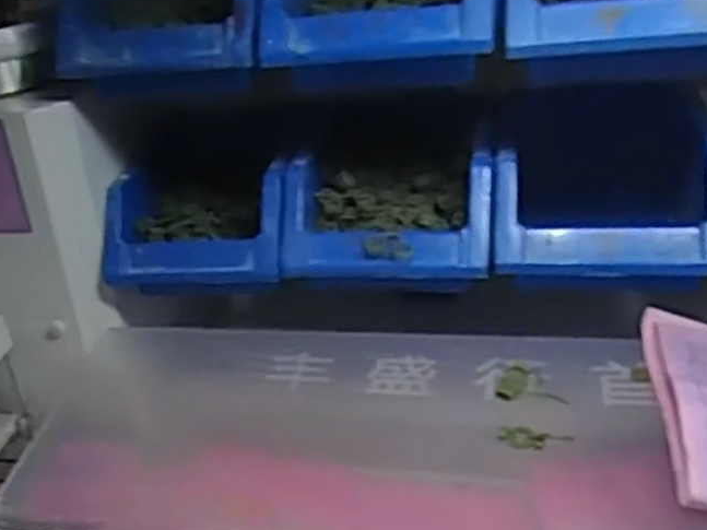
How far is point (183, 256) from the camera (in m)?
0.548
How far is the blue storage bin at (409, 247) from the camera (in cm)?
54.8
